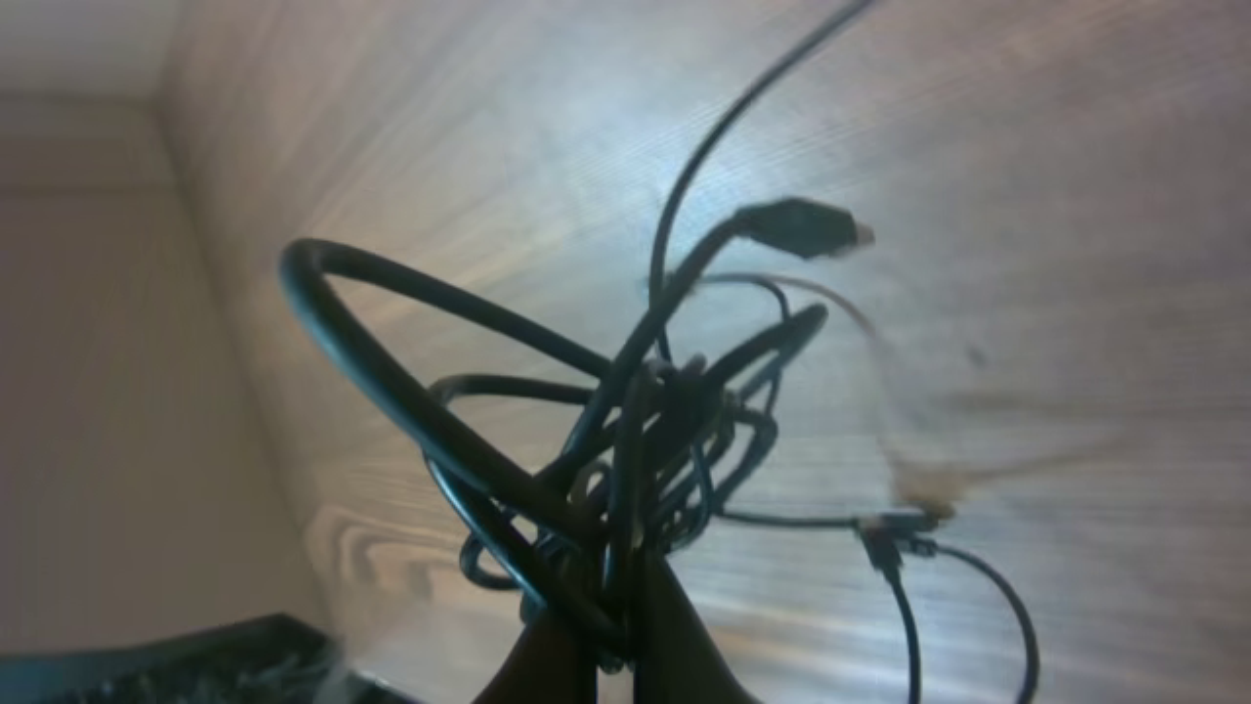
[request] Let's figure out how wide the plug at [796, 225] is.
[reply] 2.4 centimeters
